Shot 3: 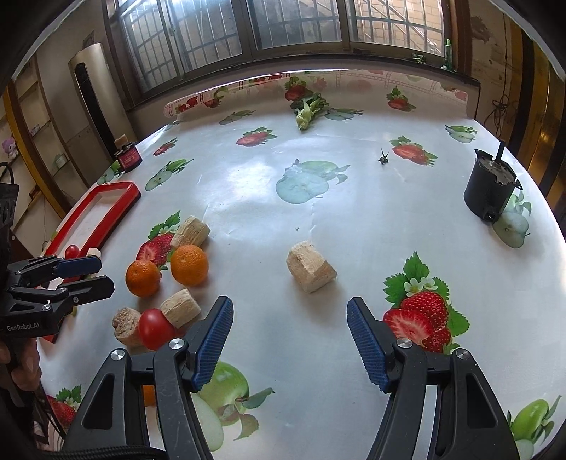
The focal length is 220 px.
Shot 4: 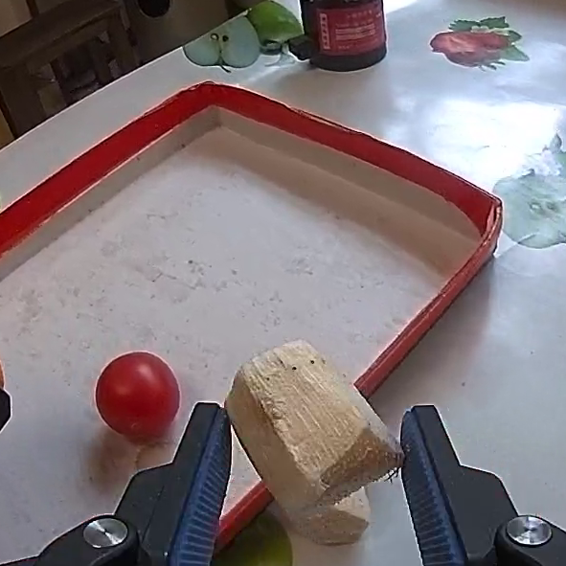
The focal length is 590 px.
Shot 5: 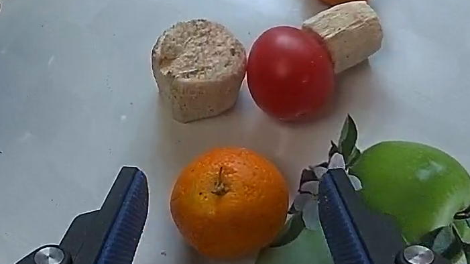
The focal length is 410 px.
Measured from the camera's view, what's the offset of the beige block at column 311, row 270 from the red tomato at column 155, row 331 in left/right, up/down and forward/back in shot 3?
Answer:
Right: 11.1 cm, up: 4.6 cm, forward: 1.4 cm.
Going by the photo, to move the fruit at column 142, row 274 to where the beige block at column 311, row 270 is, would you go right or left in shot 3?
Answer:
Right.
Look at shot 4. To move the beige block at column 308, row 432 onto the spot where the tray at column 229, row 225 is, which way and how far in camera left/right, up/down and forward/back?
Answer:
Left: 4.0 cm, up: 5.1 cm, forward: 18.3 cm.
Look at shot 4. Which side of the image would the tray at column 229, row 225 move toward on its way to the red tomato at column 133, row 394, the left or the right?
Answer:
Left.
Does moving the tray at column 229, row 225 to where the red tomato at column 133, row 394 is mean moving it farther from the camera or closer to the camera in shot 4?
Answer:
Closer.
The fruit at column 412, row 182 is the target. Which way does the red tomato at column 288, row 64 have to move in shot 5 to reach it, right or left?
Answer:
Right.
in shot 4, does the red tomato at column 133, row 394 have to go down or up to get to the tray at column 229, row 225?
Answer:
Up.
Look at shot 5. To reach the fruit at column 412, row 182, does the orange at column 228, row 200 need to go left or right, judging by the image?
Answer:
Right.
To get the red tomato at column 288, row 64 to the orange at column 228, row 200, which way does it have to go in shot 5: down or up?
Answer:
Down.
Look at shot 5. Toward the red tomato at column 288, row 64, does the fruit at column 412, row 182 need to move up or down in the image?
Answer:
Up.
